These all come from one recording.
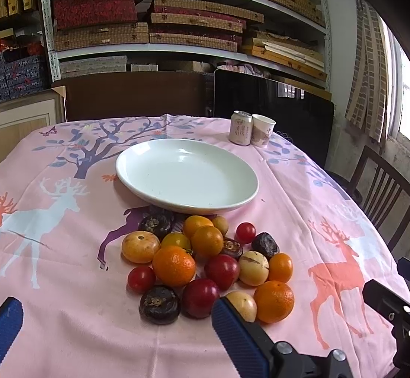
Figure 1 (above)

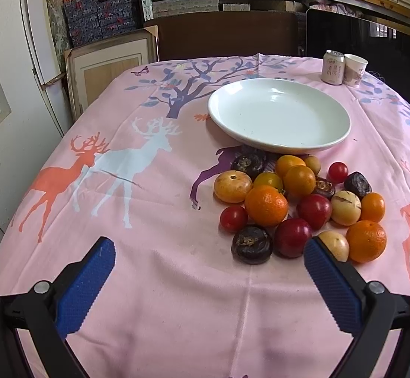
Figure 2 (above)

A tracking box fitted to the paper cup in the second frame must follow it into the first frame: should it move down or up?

Down

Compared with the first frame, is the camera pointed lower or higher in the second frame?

Lower

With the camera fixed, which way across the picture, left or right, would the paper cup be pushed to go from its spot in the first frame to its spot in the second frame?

Right

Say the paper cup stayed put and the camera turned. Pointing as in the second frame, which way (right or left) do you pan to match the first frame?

Right

